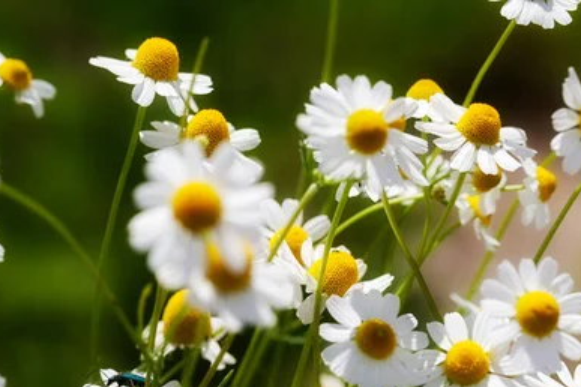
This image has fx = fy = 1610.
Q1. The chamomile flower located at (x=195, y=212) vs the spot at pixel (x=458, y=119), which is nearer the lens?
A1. The chamomile flower located at (x=195, y=212)

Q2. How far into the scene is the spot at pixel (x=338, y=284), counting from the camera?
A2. 10.8 inches

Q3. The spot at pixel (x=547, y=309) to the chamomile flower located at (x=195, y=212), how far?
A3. 2.6 inches

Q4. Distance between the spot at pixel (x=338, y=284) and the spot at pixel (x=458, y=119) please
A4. 1.5 inches

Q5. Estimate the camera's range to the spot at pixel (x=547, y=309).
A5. 10.0 inches

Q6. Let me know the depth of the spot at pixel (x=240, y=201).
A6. 8.8 inches

